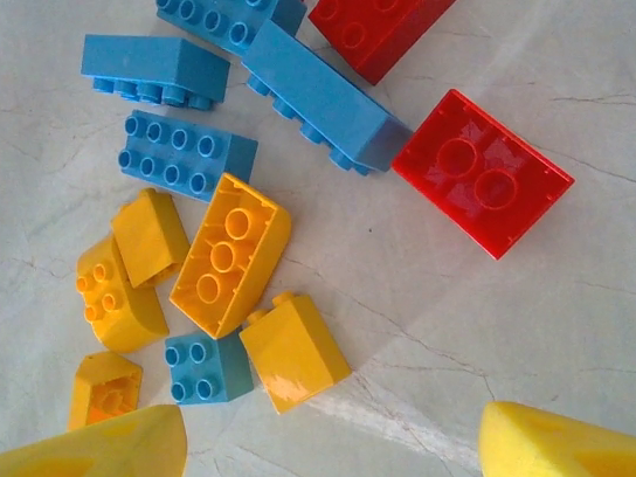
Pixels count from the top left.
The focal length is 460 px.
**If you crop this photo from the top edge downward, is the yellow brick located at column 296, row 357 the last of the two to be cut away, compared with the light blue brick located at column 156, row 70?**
yes

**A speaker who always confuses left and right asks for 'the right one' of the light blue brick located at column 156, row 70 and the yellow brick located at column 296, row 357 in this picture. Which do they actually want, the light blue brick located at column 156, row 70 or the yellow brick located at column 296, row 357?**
the light blue brick

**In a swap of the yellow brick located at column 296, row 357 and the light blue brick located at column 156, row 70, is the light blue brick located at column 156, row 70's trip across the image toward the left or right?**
right

